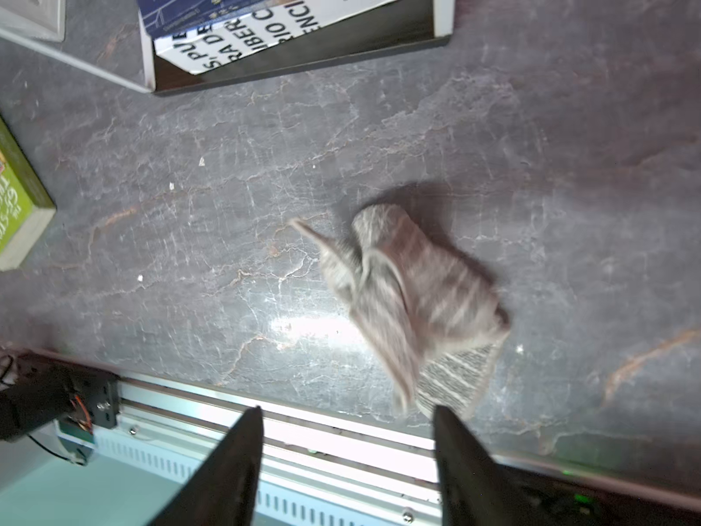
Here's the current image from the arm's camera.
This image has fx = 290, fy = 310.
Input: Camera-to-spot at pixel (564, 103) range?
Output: 0.211 m, roughly.
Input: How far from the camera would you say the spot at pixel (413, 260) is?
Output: About 0.228 m.
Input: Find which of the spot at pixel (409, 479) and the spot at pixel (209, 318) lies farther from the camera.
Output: It's the spot at pixel (209, 318).
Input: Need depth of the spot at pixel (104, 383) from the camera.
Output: 0.374 m, roughly.
